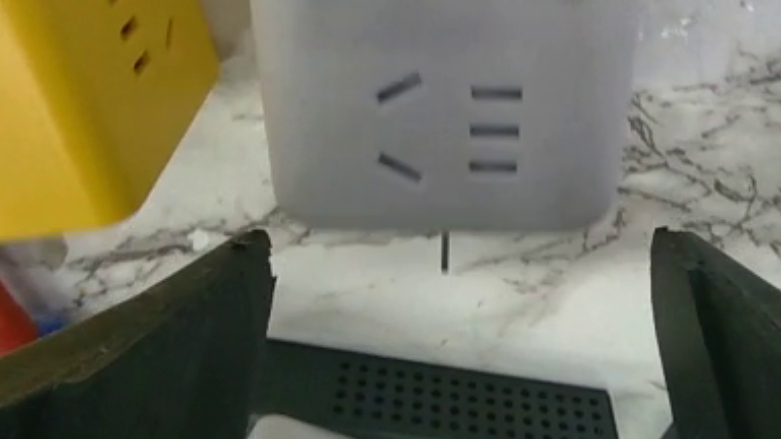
Question: is the yellow cube socket more right than the gripper fingers
Answer: no

